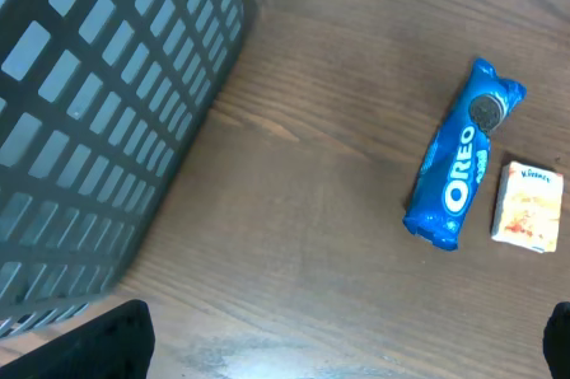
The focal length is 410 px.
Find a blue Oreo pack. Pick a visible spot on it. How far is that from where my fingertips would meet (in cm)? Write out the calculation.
Where the fingertips would meet: pixel (342, 325), depth ≈ 9.5 cm
Blue Oreo pack: pixel (454, 164), depth ≈ 38.6 cm
Forward = object depth - fingertip depth = 38.6 - 9.5 = 29.1 cm
Right of the fingertips ≈ 10.2 cm
Down from the fingertips ≈ -4.7 cm
Total distance = √(forward² + right² + down²) = √(29.1² + 10.2² + (-4.7)²) = 31.2 cm
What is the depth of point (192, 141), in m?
0.424
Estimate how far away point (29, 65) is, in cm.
18.3
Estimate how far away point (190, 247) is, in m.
0.395
